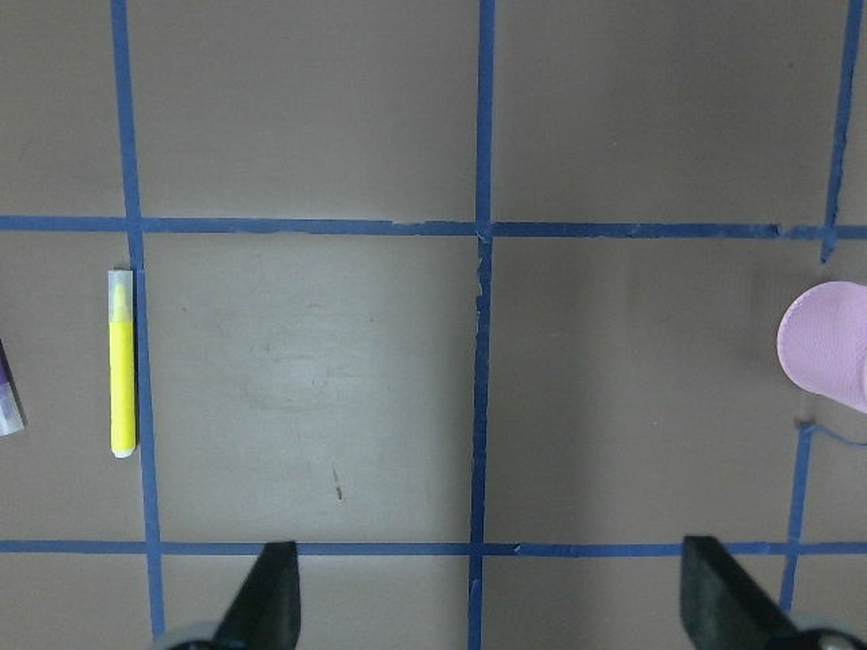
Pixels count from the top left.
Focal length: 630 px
Estimate the left/right move needed to align the gripper with the purple pen at 10,419. (in centimeters)
Left 31.8 centimetres.
remaining gripper advance to the purple pen at 10,419? (in centimeters)
About 27.9 centimetres.
